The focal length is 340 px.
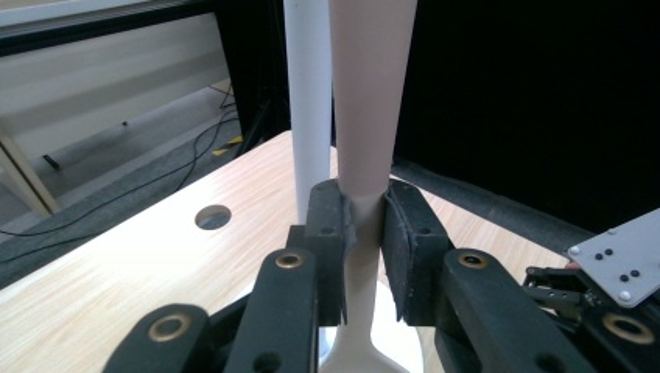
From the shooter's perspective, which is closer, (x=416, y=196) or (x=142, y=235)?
(x=416, y=196)

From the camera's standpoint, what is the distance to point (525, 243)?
46.4cm

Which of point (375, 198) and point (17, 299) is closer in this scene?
point (375, 198)

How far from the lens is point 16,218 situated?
4.431 feet

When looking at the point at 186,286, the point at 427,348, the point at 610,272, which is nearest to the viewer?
the point at 610,272

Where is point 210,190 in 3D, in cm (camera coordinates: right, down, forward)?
(-18.4, 0.5, 52.1)

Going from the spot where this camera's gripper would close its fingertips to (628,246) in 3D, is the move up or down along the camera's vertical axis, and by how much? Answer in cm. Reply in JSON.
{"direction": "down", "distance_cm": 3.5}

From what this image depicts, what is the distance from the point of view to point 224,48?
4.175ft

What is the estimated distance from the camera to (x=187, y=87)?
1714 millimetres

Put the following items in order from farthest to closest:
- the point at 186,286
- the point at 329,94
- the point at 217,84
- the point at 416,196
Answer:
the point at 217,84
the point at 186,286
the point at 329,94
the point at 416,196

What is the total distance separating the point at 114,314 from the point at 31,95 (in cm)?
126.7

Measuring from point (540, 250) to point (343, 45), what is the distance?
19.27 inches

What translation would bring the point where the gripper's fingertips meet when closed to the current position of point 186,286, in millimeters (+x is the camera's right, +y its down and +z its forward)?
(-177, 109, 278)

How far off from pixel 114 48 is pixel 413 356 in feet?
5.181

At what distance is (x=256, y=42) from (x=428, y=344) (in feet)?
4.164

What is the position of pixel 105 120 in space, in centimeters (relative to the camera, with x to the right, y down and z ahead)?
(-96.3, -28.4, 143.4)

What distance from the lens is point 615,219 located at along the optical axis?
46.21 inches

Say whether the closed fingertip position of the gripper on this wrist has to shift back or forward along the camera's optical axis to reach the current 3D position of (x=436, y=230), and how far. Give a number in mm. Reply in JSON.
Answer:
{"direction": "back", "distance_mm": 37}

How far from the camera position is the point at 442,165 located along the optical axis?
146.5 cm

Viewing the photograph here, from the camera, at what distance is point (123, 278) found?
395mm

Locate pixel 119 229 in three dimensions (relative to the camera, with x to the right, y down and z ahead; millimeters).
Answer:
(-285, 57, 453)

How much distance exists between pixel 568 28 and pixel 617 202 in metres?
0.615

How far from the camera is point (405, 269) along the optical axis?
0.078m

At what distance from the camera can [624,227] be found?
0.247 metres

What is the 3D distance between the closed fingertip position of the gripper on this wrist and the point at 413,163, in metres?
1.513

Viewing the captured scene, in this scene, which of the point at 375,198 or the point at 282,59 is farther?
the point at 282,59

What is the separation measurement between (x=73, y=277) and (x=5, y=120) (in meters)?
1.177
